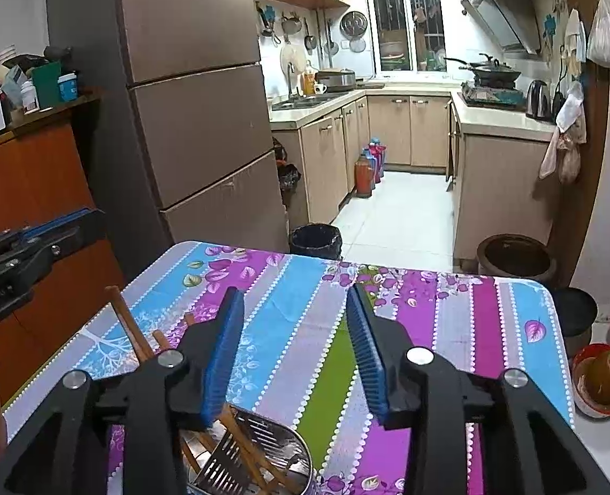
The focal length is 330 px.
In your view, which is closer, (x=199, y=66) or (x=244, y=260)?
(x=244, y=260)

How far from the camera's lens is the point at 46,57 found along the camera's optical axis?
0.63 meters

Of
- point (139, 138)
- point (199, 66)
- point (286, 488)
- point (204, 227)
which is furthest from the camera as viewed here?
point (204, 227)

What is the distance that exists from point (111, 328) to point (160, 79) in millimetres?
626

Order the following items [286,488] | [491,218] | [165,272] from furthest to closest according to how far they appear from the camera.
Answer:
[491,218] > [165,272] > [286,488]

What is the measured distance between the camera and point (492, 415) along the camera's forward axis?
6.7cm

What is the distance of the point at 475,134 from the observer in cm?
123.4

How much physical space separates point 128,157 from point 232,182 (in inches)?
14.13

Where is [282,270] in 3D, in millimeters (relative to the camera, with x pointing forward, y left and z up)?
(600, 40, -43)

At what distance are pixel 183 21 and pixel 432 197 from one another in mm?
2220

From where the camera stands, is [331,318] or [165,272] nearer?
[331,318]

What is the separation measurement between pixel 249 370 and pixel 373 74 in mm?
3242

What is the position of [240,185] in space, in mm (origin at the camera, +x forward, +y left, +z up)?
(1095, 220, 211)

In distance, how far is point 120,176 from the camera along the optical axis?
872 mm

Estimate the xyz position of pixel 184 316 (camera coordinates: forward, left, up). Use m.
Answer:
(0.518, 0.201, -0.118)

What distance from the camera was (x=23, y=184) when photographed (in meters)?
0.63

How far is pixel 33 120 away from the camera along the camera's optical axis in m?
0.58

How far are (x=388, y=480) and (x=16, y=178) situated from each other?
1.00 metres

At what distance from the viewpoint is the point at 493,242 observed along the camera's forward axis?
4.379 ft

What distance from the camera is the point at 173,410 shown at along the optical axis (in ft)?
0.22

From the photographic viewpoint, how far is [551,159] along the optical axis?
102.1cm

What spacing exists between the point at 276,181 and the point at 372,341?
125.0 cm

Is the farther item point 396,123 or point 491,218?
point 396,123
